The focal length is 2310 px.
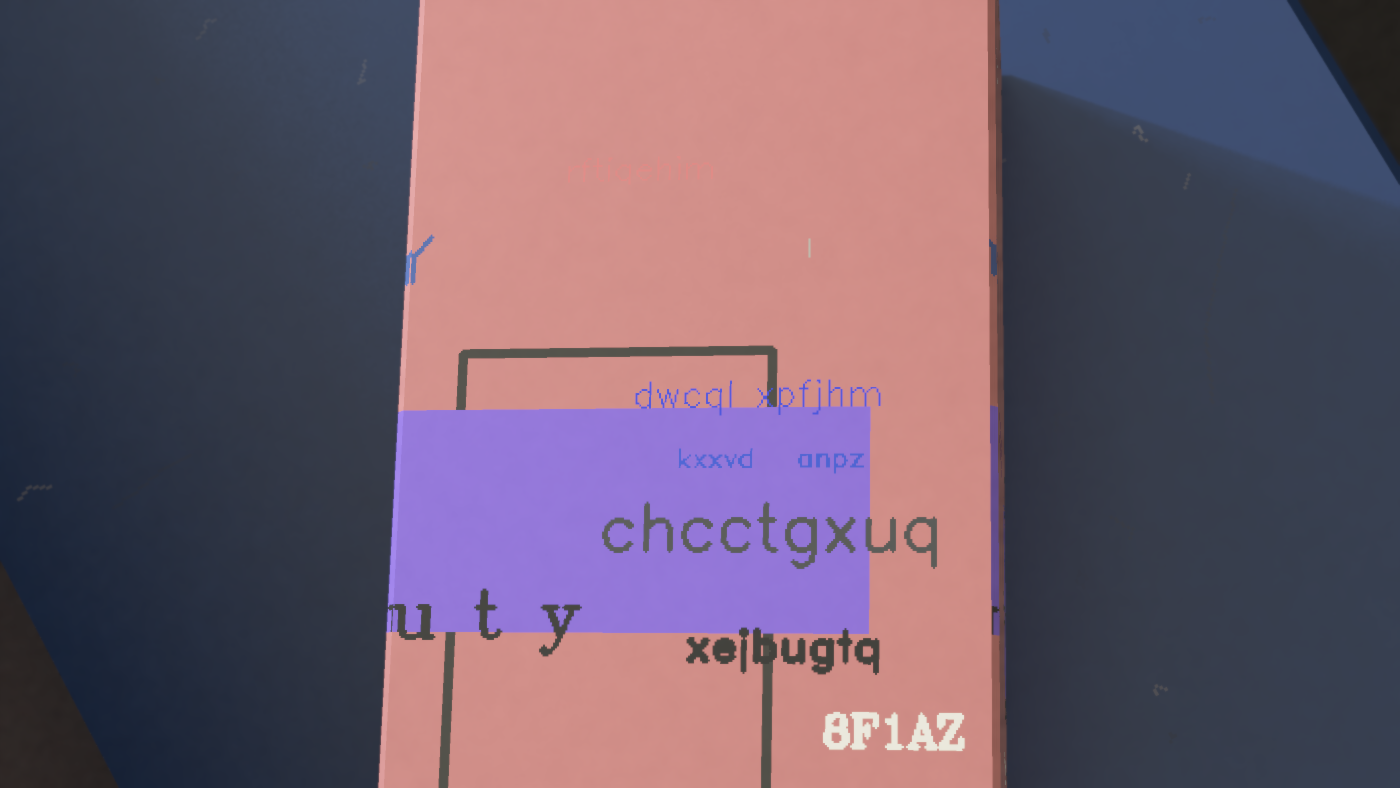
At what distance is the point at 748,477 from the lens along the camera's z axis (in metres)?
0.244

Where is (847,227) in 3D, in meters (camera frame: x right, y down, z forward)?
(0.016, -0.018, 0.249)

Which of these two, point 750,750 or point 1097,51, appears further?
point 1097,51

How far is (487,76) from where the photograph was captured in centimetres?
25.9

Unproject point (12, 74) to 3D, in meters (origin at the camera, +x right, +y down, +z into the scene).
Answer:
(-0.105, -0.049, 0.354)

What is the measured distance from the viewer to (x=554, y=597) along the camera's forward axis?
24.4cm

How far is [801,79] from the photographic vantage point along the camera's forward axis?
0.833 ft

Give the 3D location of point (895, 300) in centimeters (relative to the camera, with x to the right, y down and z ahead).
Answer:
(2.1, -1.0, 24.7)

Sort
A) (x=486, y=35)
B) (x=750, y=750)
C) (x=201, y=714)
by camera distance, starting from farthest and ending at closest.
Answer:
(x=201, y=714)
(x=486, y=35)
(x=750, y=750)

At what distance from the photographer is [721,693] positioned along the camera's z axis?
24.0 centimetres

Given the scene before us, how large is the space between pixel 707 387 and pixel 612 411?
0.011 meters

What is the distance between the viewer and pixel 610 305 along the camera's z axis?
25.1cm

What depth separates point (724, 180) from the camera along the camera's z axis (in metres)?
0.252

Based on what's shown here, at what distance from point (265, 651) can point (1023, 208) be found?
0.124 meters

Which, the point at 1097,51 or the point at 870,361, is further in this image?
the point at 1097,51

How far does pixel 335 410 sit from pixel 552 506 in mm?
96

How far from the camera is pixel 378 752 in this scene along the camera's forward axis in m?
0.322

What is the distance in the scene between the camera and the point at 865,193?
0.250 m

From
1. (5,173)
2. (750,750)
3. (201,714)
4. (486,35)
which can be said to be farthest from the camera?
(5,173)

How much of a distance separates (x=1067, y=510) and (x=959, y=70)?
0.086 meters

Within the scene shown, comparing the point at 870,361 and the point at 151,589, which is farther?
the point at 151,589

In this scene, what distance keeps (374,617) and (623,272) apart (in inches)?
3.75

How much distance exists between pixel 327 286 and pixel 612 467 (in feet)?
0.347
